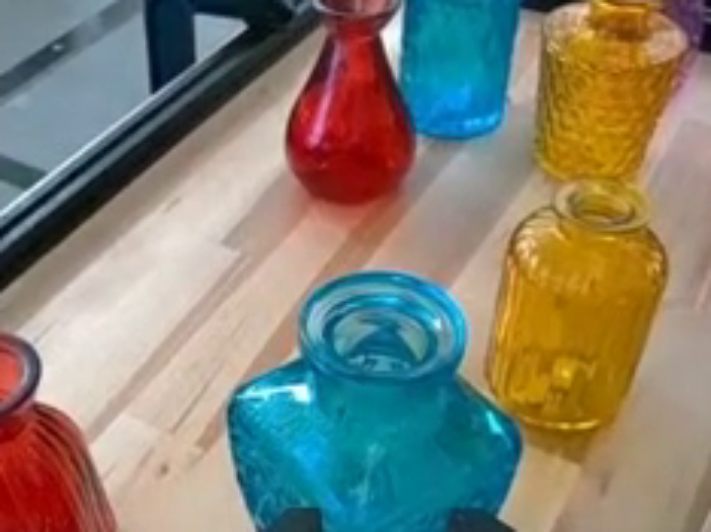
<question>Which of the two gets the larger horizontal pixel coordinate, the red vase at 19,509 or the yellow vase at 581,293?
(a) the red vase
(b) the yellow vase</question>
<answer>(b)</answer>
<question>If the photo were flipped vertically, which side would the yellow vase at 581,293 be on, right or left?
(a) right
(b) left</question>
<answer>(a)</answer>
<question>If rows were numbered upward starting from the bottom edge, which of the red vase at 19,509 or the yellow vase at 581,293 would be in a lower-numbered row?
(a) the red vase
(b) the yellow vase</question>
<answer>(a)</answer>
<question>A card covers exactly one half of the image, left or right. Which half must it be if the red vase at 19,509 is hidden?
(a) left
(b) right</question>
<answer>(a)</answer>
